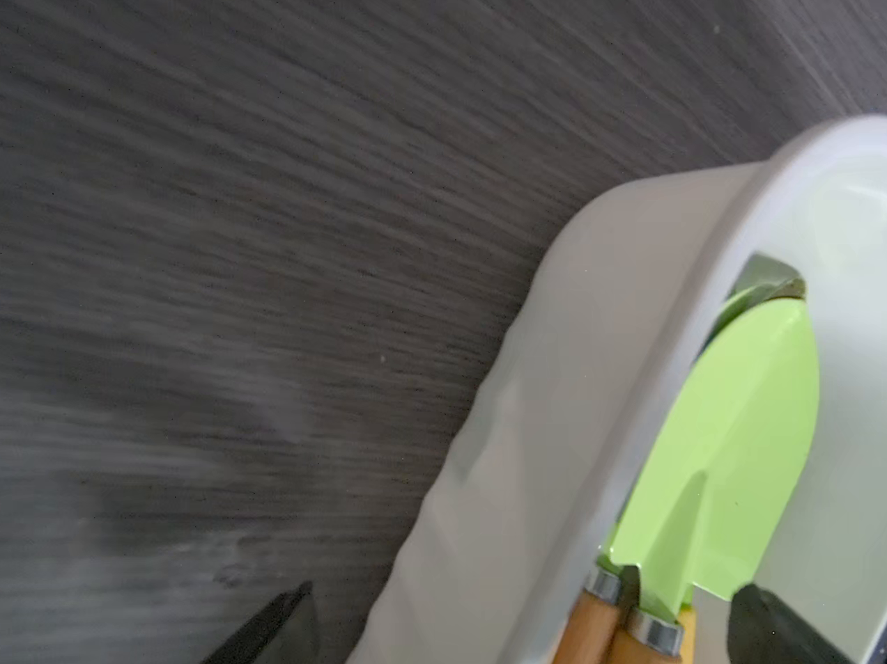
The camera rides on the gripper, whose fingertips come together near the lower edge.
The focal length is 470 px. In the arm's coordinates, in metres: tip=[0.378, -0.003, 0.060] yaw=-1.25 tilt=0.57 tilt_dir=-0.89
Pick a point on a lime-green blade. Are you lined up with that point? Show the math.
Lime-green blade: pixel (727, 457)
Going straight down, the gripper lands at: (438, 517)
Error right in the image ≈ 0.098 m
Error up in the image ≈ -0.001 m
Image right, in the arm's axes = (cos(yaw), sin(yaw)) = (cos(-1.25), sin(-1.25)) = (0.315, -0.949)
Image up, in the arm's axes = (-sin(yaw), cos(yaw)) = (0.949, 0.315)
Move = error right × image right + error up × image up = 0.098 × (0.315, -0.949) + (-0.001) × (0.949, 0.315) = (0.030, -0.093) m
Target = tip + move = (0.378, -0.003) + (0.030, -0.093) = (0.408, -0.096) m
Distance to move = √(0.030² + (-0.093)²) = 0.098 m
Lined up (within 0.02 m)? 0.098 ≥ 0.02, so no
